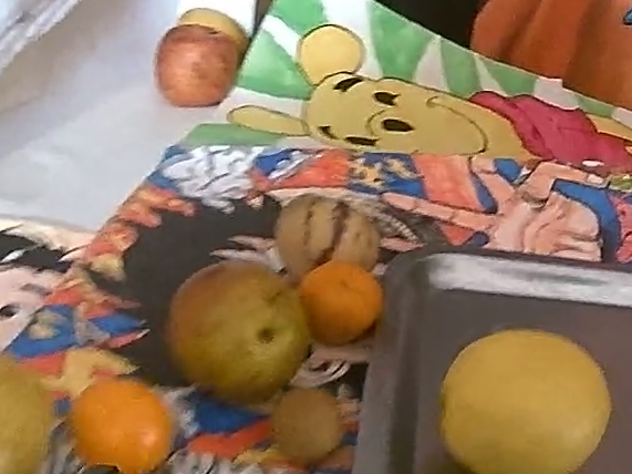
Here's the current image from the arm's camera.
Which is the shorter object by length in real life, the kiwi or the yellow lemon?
the kiwi

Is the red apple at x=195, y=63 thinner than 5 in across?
yes

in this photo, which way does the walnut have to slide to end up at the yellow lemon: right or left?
right

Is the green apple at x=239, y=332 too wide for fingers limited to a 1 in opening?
yes

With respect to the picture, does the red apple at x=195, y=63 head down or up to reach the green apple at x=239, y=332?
down

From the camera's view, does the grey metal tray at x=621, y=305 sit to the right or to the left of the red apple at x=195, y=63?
right

